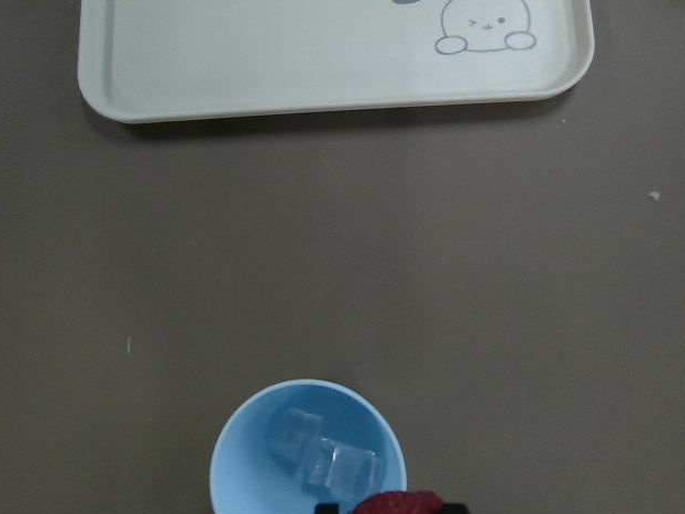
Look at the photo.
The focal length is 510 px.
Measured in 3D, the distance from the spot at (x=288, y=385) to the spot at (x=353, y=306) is 0.061 m.
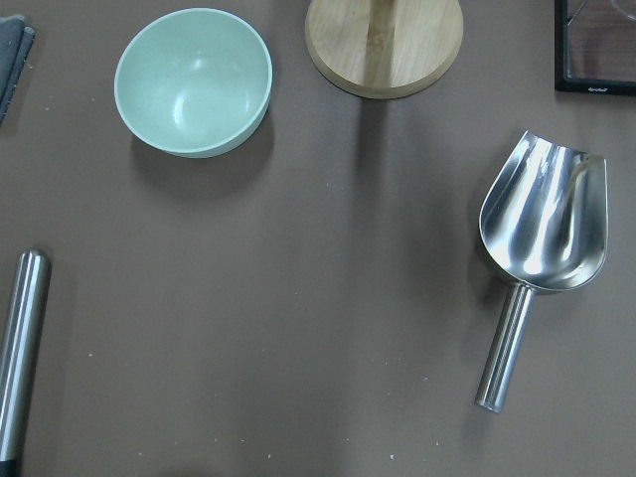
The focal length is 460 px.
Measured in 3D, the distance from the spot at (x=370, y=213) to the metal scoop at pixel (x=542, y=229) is 0.140 m.
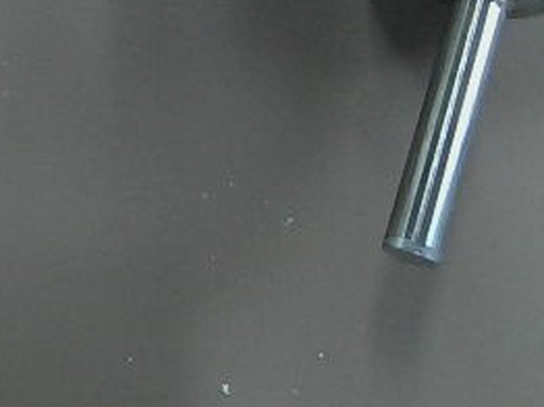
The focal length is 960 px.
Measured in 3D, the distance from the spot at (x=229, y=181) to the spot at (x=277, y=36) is 0.060 m.
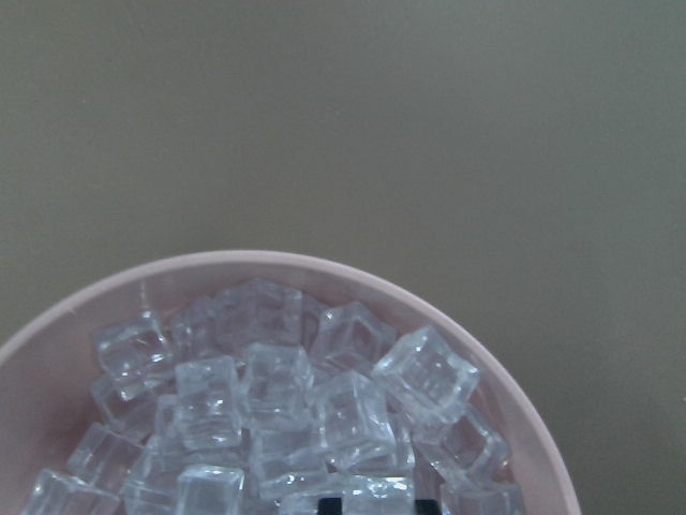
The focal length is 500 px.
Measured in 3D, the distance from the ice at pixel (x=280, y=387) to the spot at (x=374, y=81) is 0.161 m.
